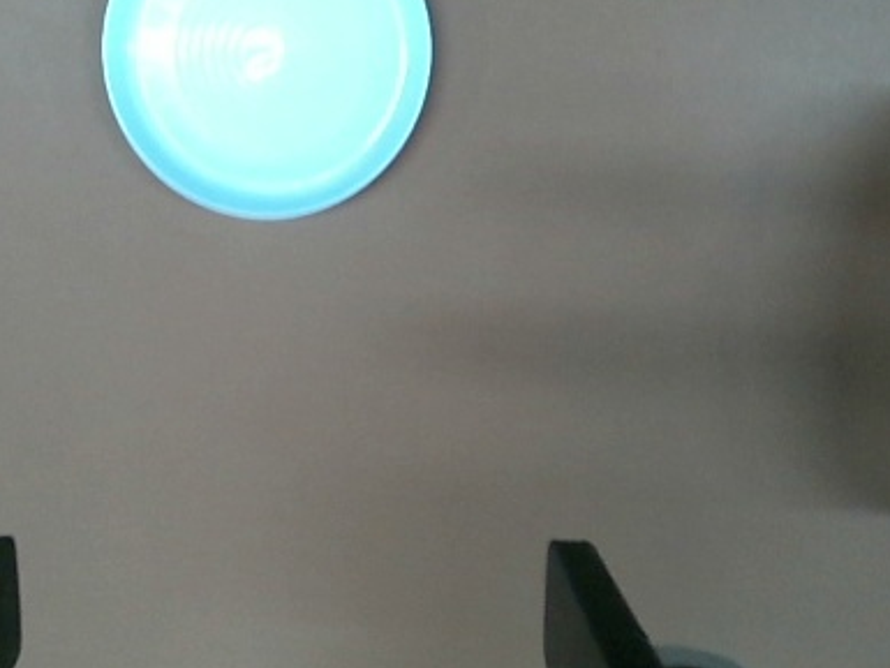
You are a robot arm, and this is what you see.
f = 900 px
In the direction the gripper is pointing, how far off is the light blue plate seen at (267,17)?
roughly 36.3 centimetres
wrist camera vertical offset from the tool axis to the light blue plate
16.5 centimetres up
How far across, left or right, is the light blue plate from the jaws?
3.1 centimetres left
